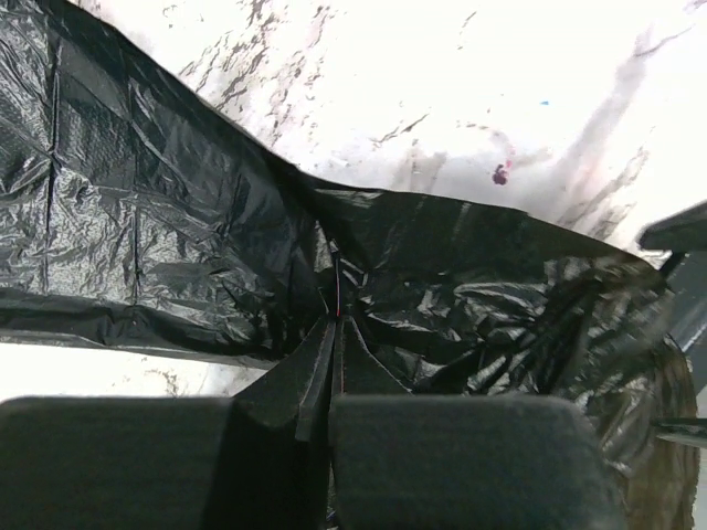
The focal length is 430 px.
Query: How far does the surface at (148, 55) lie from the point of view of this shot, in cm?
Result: 13.6 centimetres
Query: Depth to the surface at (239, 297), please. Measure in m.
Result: 0.170 metres
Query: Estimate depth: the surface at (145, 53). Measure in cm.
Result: 13.5 centimetres
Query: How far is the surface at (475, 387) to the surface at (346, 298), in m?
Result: 0.075 metres
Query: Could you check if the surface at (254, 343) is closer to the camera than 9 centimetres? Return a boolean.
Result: False
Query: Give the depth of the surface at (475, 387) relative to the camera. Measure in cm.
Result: 20.0 centimetres
